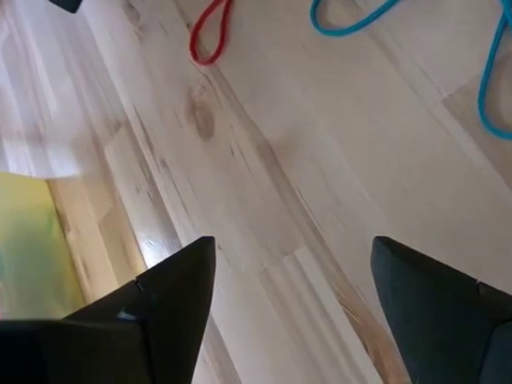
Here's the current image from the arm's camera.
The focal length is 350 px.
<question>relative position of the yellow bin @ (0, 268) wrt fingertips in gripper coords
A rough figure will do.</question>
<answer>234 millimetres to the left, 98 millimetres down, 149 millimetres forward</answer>
